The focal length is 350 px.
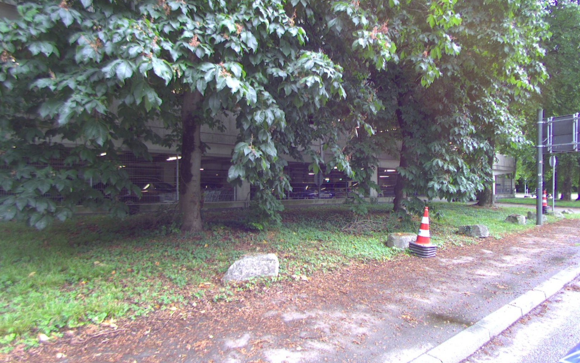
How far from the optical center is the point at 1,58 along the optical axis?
11.0 ft

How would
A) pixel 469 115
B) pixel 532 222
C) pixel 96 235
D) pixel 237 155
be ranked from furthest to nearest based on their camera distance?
1. pixel 532 222
2. pixel 469 115
3. pixel 96 235
4. pixel 237 155

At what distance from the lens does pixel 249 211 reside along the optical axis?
7861 mm

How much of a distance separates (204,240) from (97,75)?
3.84m

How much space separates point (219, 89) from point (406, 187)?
717 cm

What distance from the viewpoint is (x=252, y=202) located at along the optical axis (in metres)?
7.79

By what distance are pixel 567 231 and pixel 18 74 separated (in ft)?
45.7

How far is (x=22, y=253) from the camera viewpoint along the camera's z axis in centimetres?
496

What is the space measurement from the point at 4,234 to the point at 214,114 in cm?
522

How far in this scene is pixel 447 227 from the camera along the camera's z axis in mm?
10334

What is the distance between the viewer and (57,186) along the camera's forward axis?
15.4ft

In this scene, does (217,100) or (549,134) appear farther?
(549,134)

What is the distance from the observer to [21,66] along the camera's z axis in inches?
134

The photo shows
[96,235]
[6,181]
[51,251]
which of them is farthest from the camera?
[96,235]

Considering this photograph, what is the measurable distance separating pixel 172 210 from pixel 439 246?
5964 mm

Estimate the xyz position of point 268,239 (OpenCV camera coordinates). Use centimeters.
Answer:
(-45, 113, 713)

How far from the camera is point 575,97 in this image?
56.8ft

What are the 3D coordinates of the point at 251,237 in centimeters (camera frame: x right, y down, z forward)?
(-78, 108, 706)

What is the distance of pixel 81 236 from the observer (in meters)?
6.13

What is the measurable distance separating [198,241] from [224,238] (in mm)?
632

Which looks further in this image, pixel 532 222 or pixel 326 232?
pixel 532 222

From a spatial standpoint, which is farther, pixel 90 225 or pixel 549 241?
pixel 549 241

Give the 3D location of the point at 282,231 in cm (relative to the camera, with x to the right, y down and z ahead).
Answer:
(-17, 109, 795)
